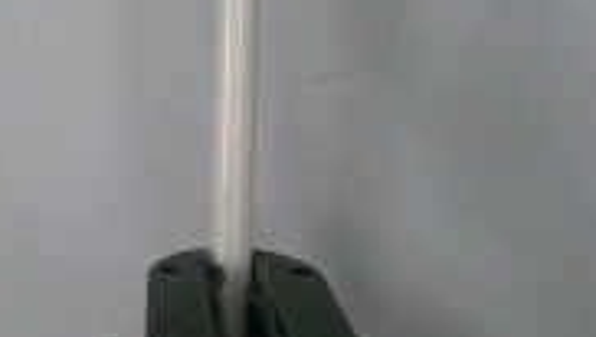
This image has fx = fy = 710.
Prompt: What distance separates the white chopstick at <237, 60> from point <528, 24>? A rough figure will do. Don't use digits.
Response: Three inches

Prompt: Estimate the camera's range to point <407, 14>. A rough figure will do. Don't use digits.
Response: Six inches

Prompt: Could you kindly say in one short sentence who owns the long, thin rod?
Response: I'm afraid the photo can't tell me who owns the rod.

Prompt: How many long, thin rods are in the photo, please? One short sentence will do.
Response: There is one long, thin rod.

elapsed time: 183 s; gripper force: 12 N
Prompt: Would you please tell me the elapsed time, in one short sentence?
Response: The elapsed time is 183 s.

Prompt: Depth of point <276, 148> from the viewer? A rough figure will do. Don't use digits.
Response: Five inches

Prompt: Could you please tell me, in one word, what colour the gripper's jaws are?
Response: Black

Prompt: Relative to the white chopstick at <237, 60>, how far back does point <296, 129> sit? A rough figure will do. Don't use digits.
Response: Two inches

